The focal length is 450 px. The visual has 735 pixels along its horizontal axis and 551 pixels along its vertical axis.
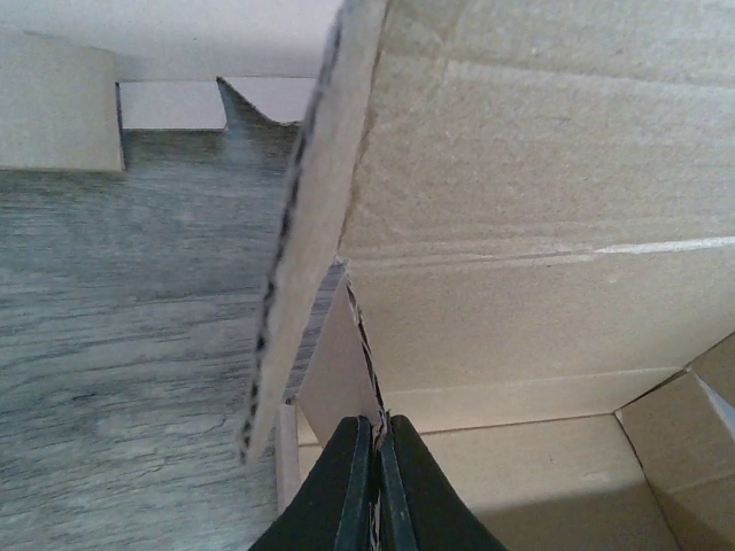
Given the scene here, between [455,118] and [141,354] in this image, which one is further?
[141,354]

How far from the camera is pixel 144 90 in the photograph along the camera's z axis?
0.216m

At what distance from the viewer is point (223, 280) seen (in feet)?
0.671

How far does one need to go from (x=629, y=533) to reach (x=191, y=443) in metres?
0.203

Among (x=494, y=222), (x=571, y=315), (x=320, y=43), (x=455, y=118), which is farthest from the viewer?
(x=320, y=43)

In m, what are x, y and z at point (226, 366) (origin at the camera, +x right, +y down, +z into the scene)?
(-0.063, 0.038, 0.193)

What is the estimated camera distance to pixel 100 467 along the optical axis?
16.8 cm

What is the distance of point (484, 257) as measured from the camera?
94 millimetres

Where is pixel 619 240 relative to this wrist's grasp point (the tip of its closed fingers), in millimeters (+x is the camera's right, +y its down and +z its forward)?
(54, -43, 4)

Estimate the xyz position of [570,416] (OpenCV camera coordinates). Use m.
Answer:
(0.096, 0.066, 0.216)

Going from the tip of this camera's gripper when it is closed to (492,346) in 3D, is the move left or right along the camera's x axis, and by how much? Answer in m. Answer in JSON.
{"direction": "right", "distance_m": 0.036}

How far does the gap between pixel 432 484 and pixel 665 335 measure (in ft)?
0.427

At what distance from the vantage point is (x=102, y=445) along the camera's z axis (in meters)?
0.170

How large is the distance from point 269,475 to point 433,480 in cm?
14.1

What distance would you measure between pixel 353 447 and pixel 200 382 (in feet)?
0.431

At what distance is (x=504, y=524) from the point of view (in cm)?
19.8

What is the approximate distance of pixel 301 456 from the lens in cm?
18.8

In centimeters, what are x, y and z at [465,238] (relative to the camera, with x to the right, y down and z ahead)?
(1.8, -0.8, 8.7)

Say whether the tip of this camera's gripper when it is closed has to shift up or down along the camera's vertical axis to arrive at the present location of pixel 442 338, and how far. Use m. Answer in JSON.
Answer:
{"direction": "up", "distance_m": 0.018}

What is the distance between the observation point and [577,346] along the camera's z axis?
14.8cm

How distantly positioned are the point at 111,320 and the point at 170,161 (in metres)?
0.080

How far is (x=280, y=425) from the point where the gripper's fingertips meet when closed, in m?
0.102

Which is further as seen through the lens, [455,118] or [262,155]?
[262,155]

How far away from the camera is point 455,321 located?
0.386ft

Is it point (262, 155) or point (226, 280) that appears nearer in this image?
point (226, 280)

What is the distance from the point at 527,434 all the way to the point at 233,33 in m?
0.260

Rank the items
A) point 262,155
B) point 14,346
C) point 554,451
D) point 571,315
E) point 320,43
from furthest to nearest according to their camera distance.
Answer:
point 320,43 → point 262,155 → point 554,451 → point 14,346 → point 571,315
